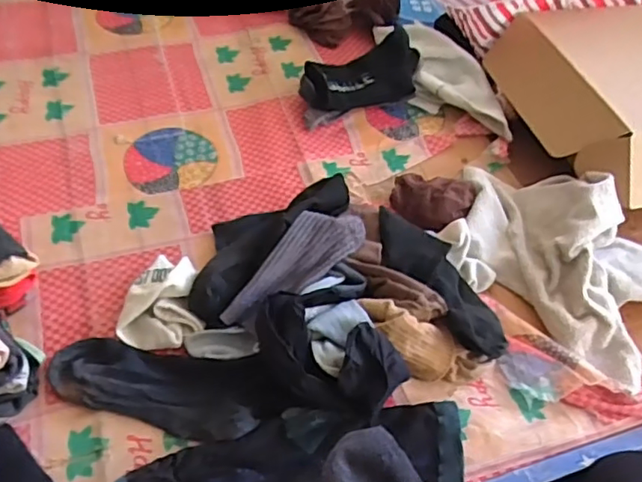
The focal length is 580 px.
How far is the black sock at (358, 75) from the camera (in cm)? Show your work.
Edge pixels: (303, 99), (419, 52)
True span ≈ 16.6 cm
Span in the image = sqrt((419 - 303)^2 + (99 - 52)^2) = 125 px
Distance from the camera = focal length * true span / span in the image = 580 * 16.6 / 125 = 77.0 cm
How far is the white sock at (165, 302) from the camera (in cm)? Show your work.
Edge pixels: (161, 254), (161, 350)
True span ≈ 9.4 cm
Span in the image = 350 - 254 = 96 px
Distance from the camera = focal length * true span / span in the image = 580 * 9.4 / 96 = 56.8 cm
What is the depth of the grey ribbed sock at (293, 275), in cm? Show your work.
Edge pixels: (221, 321), (357, 216)
True span ≈ 16.8 cm
Span in the image = sqrt((357 - 221)^2 + (321 - 216)^2) = 172 px
Distance from the camera = focal length * true span / span in the image = 580 * 16.8 / 172 = 56.7 cm
